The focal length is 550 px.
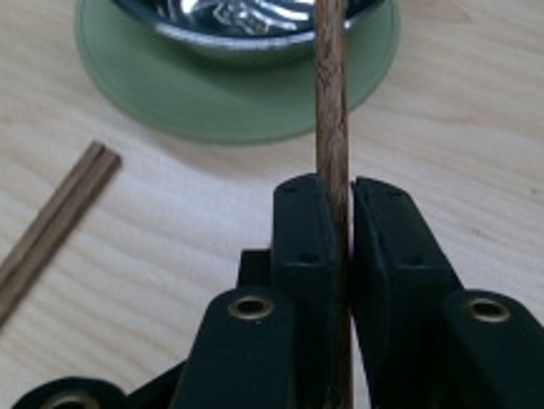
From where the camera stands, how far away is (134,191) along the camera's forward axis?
0.756 ft

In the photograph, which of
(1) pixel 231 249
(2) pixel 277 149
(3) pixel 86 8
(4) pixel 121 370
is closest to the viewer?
(4) pixel 121 370

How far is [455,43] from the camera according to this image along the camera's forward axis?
10.69 inches

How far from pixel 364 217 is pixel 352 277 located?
0.46 inches

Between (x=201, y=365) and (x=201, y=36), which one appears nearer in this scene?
(x=201, y=365)

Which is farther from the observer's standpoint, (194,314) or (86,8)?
(86,8)

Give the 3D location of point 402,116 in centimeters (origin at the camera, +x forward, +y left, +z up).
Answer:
(25.0, -6.1, 4.1)

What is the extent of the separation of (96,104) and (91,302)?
9.4 cm

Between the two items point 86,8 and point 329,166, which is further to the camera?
point 86,8

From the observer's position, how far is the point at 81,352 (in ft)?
0.66

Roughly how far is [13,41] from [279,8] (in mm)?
130

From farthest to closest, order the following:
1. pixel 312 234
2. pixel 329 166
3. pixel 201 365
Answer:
pixel 329 166, pixel 312 234, pixel 201 365

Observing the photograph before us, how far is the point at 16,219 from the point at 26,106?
57mm

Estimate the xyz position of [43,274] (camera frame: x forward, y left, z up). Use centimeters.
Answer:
(21.4, 8.8, -2.7)

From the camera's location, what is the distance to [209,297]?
210 millimetres

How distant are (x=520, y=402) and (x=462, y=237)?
0.582ft

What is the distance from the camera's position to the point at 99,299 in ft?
0.69

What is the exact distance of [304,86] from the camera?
252mm

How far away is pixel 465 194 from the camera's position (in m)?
0.23

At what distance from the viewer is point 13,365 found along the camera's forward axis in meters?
0.20

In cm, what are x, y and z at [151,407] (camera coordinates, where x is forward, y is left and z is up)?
(6.6, 1.5, -2.5)

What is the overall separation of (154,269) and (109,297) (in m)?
0.02

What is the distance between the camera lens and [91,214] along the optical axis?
0.23m
